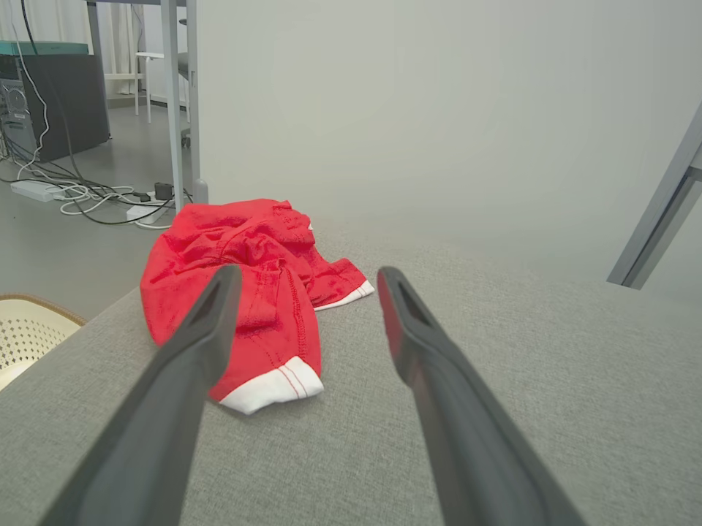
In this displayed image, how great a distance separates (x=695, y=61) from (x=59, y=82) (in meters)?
2.274

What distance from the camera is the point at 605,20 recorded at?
0.578m

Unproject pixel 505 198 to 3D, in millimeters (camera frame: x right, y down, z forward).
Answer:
(310, -131, 743)

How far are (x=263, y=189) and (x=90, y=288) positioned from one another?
53.7cm

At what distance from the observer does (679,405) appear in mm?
282

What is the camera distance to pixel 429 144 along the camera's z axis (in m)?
0.742

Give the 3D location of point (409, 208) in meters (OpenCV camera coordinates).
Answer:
(0.128, -0.122, 0.814)

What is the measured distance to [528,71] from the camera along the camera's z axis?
640 mm

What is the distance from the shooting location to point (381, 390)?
257 mm

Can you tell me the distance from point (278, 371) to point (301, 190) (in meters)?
0.696

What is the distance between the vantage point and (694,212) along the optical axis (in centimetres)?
66.1

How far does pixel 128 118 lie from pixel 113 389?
3.111m

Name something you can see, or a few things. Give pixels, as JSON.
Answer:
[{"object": "garment", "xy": [247, 277]}]

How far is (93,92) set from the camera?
1808 mm

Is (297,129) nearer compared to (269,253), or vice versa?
(269,253)

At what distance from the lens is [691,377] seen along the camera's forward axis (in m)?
0.313

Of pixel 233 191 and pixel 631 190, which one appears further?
pixel 233 191

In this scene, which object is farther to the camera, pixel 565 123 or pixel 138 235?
pixel 138 235
